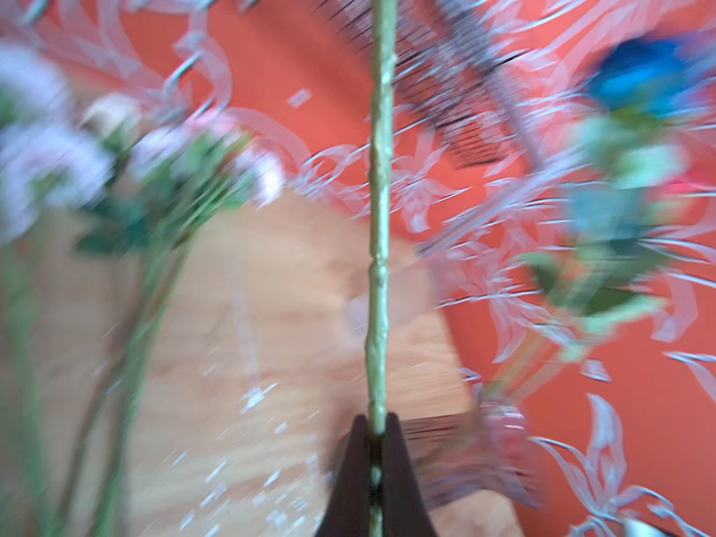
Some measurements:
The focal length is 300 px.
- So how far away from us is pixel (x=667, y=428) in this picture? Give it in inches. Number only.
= 20.8
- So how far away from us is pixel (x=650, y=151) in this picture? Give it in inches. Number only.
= 7.8
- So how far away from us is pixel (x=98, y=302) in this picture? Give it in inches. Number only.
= 11.4
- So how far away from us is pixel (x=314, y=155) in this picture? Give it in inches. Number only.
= 22.8
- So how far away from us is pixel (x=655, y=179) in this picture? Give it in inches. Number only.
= 8.0
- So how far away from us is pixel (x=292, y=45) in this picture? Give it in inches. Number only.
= 16.6
